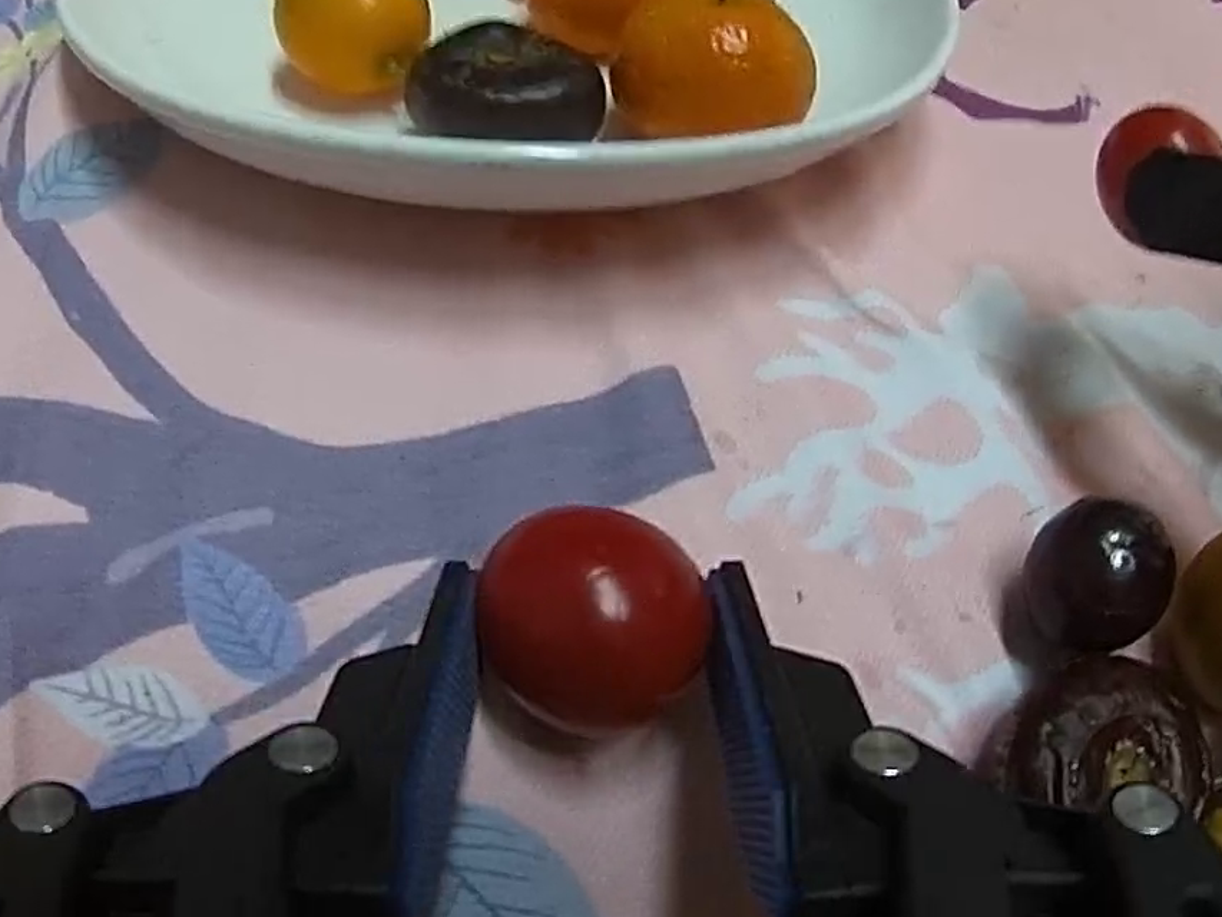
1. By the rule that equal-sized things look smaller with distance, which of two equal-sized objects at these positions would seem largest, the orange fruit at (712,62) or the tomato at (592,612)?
the tomato
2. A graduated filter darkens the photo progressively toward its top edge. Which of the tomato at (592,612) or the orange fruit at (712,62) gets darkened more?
the orange fruit
